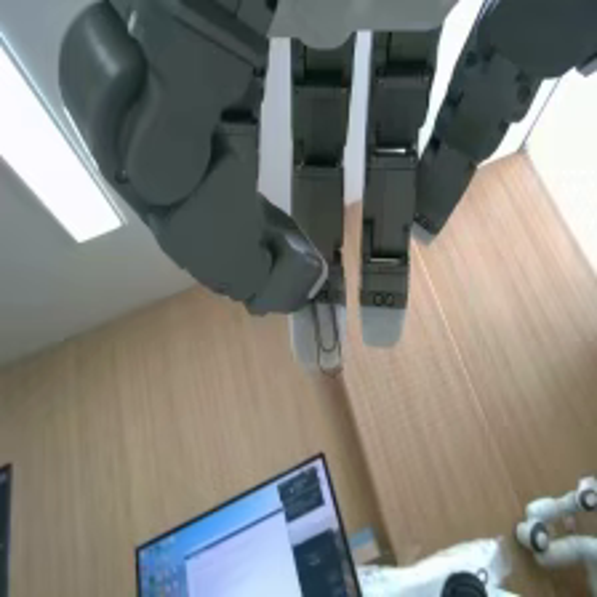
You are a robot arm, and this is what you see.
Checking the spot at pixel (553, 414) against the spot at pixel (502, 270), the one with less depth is the spot at pixel (553, 414).
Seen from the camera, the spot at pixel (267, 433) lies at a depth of 2.74 metres.
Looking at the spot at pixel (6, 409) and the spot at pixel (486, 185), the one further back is the spot at pixel (486, 185).
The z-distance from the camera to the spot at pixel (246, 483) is 2.62 metres.
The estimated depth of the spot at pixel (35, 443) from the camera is 2.75 metres.
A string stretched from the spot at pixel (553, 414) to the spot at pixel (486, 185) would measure 1.58 metres.
